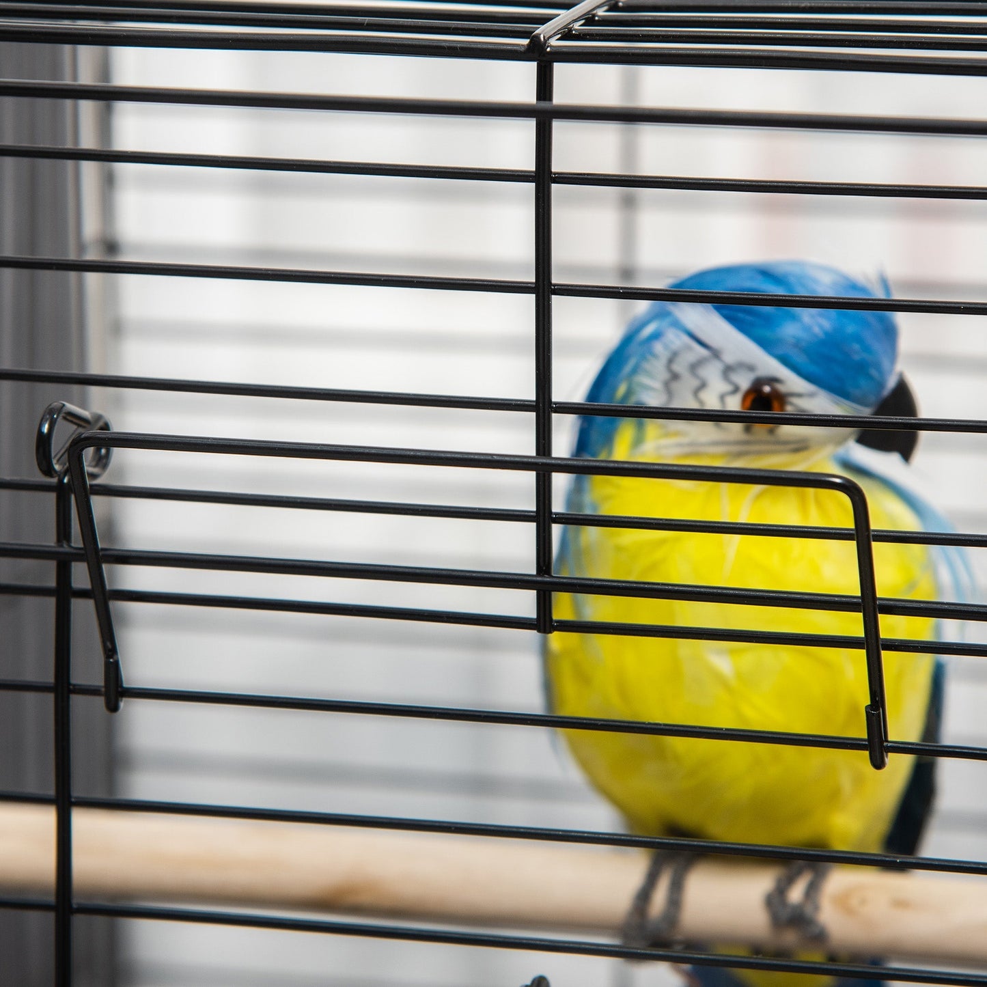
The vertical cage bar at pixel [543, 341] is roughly 0.2 centimeters across.
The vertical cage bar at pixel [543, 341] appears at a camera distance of 23.1 centimeters.
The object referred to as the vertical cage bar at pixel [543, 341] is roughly 8.3 centimeters long.
